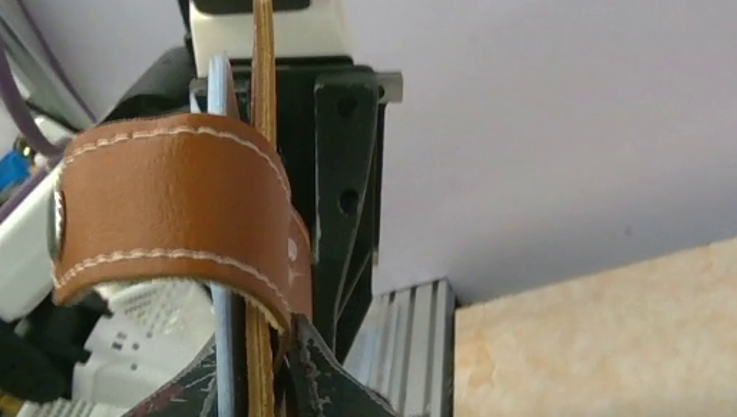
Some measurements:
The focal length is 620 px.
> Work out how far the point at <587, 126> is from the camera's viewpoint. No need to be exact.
65 cm
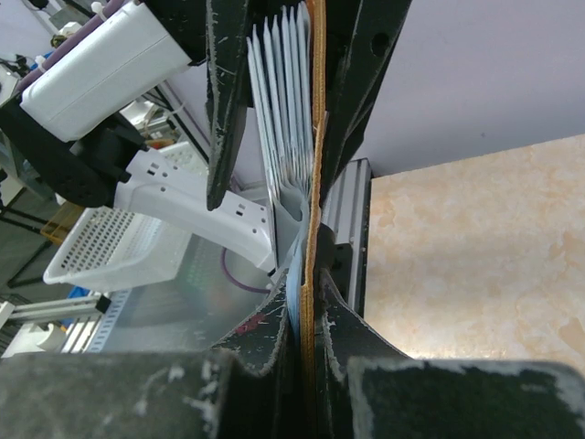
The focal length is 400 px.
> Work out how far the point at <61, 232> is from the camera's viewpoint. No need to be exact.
275 cm
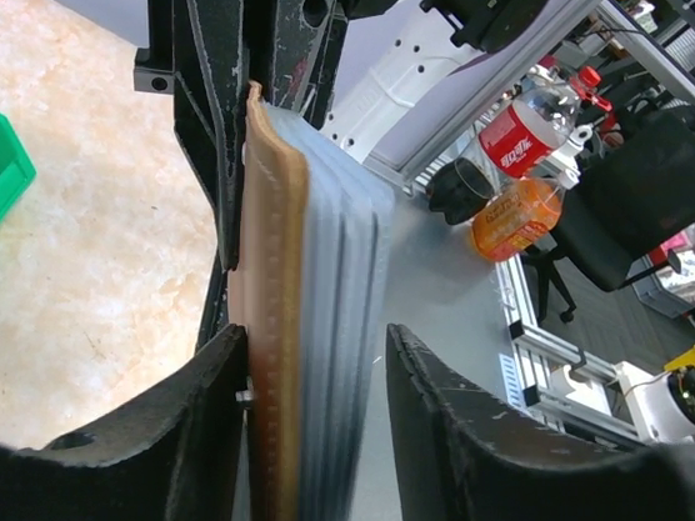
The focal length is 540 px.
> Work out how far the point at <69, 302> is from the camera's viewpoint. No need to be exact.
50 cm
